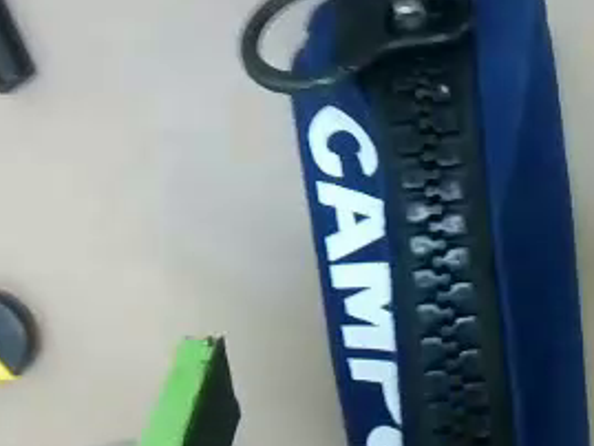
Q: depth from camera for point 224,173
A: 27.4 cm
Q: checking depth order, the navy pouch seen at 453,327 or point 182,281 nearer the camera?
A: The navy pouch seen at 453,327
Q: Would point 217,219 be more than 13 cm from the camera in this shot?
A: Yes
Q: Which of point 193,308 and point 526,71 is at the front, depth-wise?
A: Point 526,71
